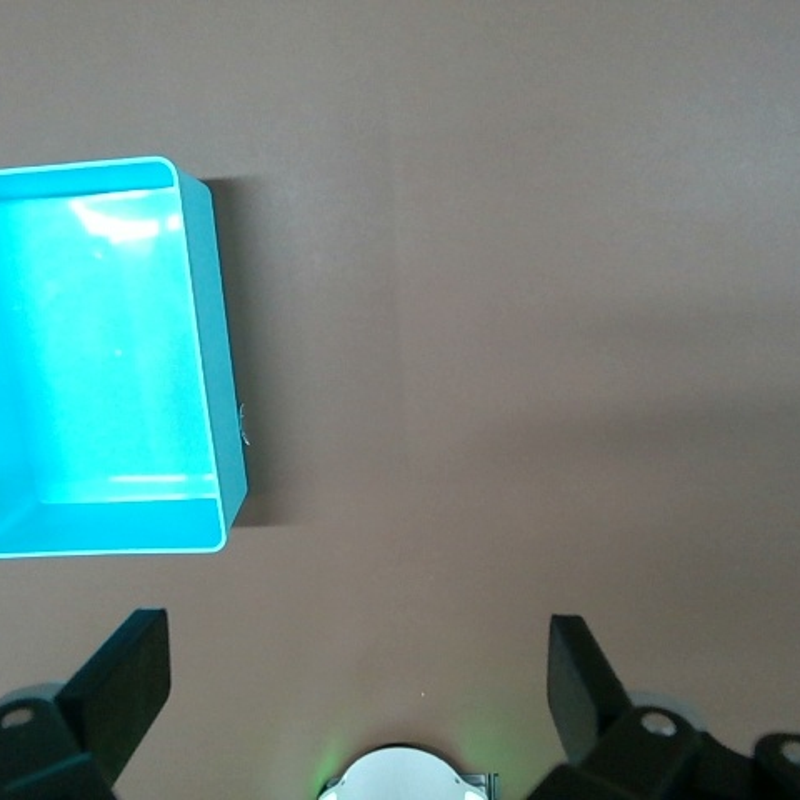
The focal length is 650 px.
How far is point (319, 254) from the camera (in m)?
0.587
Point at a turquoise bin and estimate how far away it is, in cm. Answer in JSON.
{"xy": [59, 287], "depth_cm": 60.7}
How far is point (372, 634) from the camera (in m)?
0.675
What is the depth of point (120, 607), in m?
0.684
